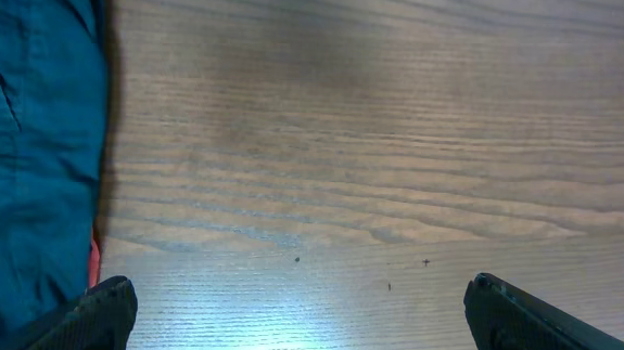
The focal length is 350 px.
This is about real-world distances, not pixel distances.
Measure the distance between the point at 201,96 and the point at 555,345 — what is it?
0.890 ft

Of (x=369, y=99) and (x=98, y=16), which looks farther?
(x=369, y=99)

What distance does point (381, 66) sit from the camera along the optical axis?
311 mm

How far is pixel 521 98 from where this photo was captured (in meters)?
0.334

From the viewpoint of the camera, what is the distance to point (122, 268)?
0.262 meters

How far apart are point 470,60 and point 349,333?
0.265 metres

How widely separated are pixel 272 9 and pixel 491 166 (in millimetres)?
238

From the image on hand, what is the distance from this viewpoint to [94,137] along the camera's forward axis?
0.235 meters

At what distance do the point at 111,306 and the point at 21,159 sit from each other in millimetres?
196

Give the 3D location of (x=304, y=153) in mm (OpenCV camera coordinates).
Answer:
(-7, -18, 293)

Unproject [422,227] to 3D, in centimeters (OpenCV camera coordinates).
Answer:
(9.5, 4.5, 30.7)

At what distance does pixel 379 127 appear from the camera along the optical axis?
30.7cm

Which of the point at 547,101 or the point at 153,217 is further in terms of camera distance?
the point at 547,101

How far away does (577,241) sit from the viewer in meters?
0.332

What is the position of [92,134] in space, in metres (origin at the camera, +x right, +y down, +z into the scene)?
(-0.150, -0.027, 0.235)

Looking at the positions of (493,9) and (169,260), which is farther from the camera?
(493,9)

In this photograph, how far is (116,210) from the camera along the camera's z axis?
10.39 inches

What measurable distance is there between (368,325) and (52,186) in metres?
0.254

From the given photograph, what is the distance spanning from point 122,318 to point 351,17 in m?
0.294

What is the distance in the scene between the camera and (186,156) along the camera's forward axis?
0.276m

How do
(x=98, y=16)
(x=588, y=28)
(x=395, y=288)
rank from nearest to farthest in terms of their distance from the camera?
(x=98, y=16) < (x=395, y=288) < (x=588, y=28)

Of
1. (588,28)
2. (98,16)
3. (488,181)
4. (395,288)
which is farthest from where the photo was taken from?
(588,28)

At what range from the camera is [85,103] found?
23.4 cm
